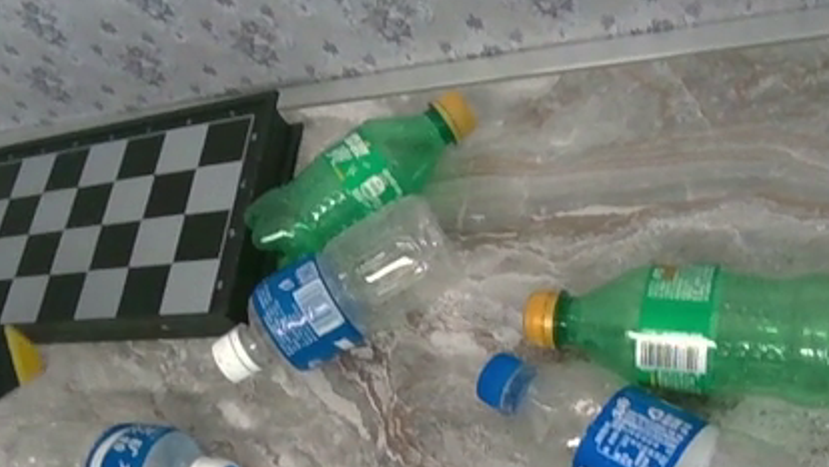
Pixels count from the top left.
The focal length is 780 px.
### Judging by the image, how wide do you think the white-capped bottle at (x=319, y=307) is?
6.0 centimetres

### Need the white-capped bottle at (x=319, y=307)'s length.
16.1 centimetres

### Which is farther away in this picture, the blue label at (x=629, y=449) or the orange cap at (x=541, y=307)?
The orange cap

